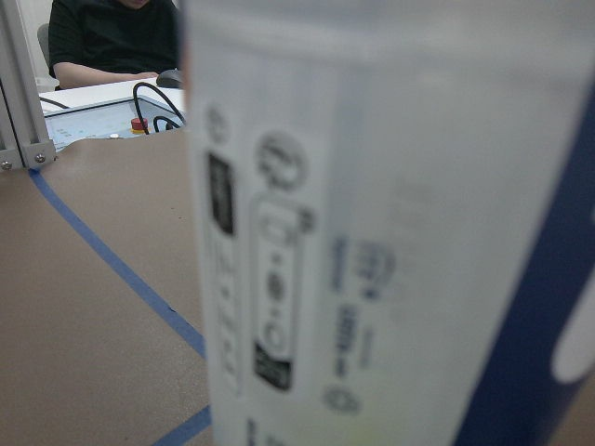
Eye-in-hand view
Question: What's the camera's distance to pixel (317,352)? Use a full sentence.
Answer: In camera coordinates, pixel (317,352) has a depth of 9.0 cm.

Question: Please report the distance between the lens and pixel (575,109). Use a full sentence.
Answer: Pixel (575,109) appears at a camera distance of 8.7 cm.

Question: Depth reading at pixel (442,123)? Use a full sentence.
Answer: The distance between the lens and pixel (442,123) is 9.2 cm.

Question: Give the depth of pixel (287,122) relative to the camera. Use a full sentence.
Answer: Along the camera's viewing axis, pixel (287,122) is 10.4 cm out.

